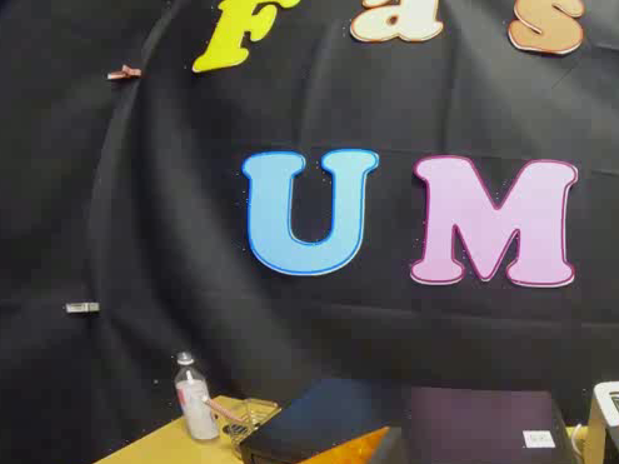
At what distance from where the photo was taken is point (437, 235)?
0.827 metres

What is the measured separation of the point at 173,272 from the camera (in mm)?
1008

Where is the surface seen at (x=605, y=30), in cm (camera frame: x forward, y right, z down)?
(77.0, 69.7, -66.9)

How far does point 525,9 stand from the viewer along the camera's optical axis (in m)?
0.847

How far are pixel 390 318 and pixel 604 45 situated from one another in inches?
38.01

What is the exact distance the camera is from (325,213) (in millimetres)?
909

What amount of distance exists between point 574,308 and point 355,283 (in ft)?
1.579

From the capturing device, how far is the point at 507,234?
0.781 meters

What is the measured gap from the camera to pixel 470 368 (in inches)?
30.34

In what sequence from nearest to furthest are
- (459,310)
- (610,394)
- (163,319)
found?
(610,394)
(459,310)
(163,319)

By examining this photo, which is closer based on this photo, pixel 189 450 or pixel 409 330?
pixel 189 450

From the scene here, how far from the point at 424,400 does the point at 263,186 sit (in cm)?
67.3

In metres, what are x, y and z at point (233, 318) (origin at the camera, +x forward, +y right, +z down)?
(0.948, -0.193, 0.218)

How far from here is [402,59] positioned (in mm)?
907

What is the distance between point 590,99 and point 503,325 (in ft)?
2.161

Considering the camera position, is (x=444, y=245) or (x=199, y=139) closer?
(x=444, y=245)

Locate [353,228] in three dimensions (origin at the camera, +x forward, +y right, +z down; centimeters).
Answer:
(88.6, 9.5, -0.9)

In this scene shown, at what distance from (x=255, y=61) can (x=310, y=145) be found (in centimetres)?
35.2

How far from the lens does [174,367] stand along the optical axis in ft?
3.255

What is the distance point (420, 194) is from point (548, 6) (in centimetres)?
71.9

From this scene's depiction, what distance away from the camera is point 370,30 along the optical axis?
94.5cm

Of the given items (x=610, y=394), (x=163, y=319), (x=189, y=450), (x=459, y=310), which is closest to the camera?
(x=610, y=394)

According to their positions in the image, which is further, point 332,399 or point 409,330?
point 409,330
